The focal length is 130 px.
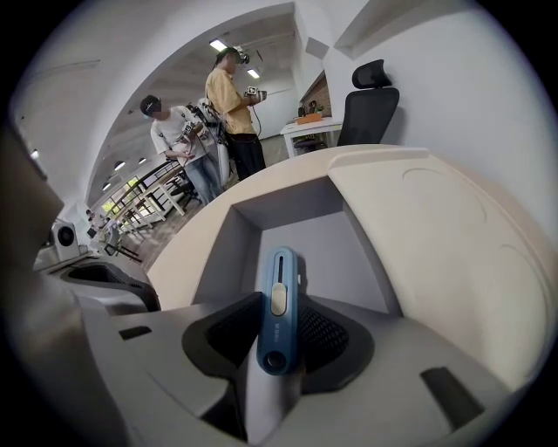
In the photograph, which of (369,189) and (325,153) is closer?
(369,189)

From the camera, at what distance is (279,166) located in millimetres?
394

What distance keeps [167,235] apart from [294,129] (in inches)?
93.63

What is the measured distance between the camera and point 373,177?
3.73 inches

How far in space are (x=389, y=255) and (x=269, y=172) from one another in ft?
1.229

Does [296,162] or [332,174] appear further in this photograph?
[296,162]

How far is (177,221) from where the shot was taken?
204.5 centimetres

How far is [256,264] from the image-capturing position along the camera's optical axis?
0.464ft

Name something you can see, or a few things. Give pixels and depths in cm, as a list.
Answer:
- open grey box (323,253): 12.7 cm
- blue slide cutter (277,306): 9.4 cm

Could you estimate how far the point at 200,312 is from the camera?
0.061 m

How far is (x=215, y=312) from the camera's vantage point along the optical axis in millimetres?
64

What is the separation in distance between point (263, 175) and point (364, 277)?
355 mm

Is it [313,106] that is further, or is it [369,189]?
[313,106]

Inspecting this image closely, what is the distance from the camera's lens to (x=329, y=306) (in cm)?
7.2

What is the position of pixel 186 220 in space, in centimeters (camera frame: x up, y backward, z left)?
(7.3, -195.6, 159.8)

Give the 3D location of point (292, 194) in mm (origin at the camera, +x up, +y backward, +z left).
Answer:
(32, -133, -13)

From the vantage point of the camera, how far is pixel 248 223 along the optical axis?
0.166m
